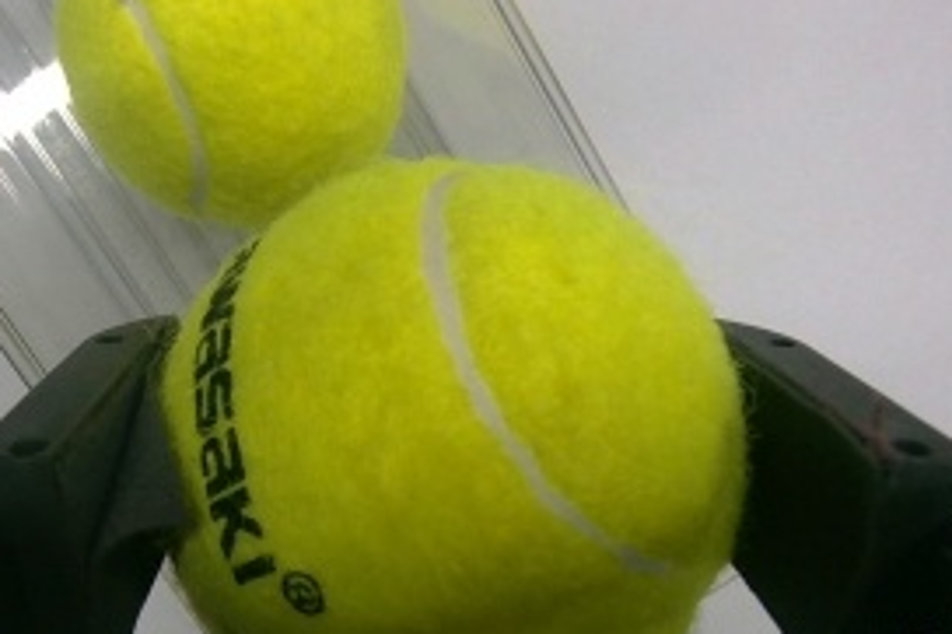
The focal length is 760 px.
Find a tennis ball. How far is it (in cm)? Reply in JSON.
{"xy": [236, 92], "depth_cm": 12.7}
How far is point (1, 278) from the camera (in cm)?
18.7
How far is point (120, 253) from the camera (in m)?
0.189
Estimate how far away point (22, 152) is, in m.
0.183
